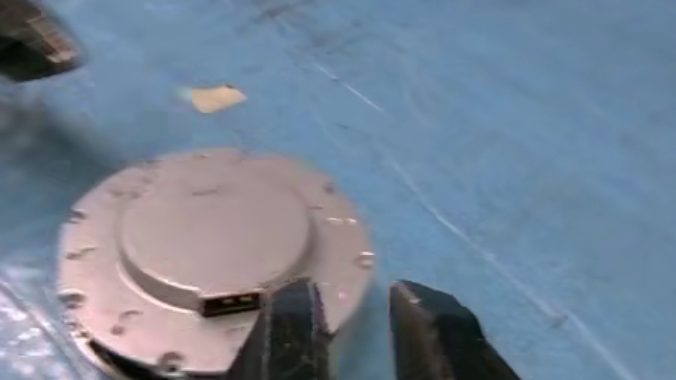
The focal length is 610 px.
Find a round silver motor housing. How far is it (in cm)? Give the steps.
Position in the image: (173, 249)
Endpoints: (73, 336), (355, 213)
Size in pixels = sqrt((355 - 73)^2 + (336 - 213)^2) = 308 px
Actual size: about 9.1 cm
Distance = focal length * actual size / size in pixels = 610 * 9.1 / 308 = 18.0 cm
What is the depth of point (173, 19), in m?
0.367
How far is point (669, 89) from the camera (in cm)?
29.0
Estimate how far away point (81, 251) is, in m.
0.181
